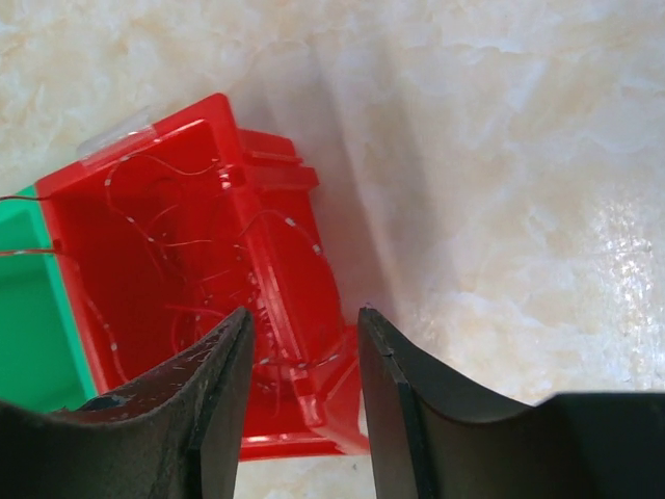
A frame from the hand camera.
[request] What distance separates the spot at pixel (20, 266) from the camera? Round it. Spell it out.
[reply] Thirty-one centimetres.
[request] In terms of distance from the camera, does the spot at pixel (657, 254) exceed the spot at pixel (123, 227)? True or false?
[reply] False.
[request] Looking at this photo, what's the depth of the spot at pixel (262, 195)? Round it. Spell it out.
[reply] Eighteen centimetres.
[request] For this image, determine the depth of the spot at pixel (588, 327). Round it. Spell it out.
[reply] Twenty-one centimetres.
[request] Straight-line distance, the spot at pixel (123, 227) to the spot at pixel (607, 383)? Round it. Spell it out.
[reply] Twenty-six centimetres.
[request] dist the spot at pixel (262, 195) to the spot at pixel (657, 254)? Round it. Spell it out.
[reply] Seventeen centimetres.
[request] How far does the spot at pixel (588, 327) sit from the spot at pixel (20, 266)? Round it. Spell it out.
[reply] Thirty-six centimetres.
[request] Depth estimate for the spot at pixel (113, 229), please. Round it. Spell it out.
[reply] Twenty-four centimetres.
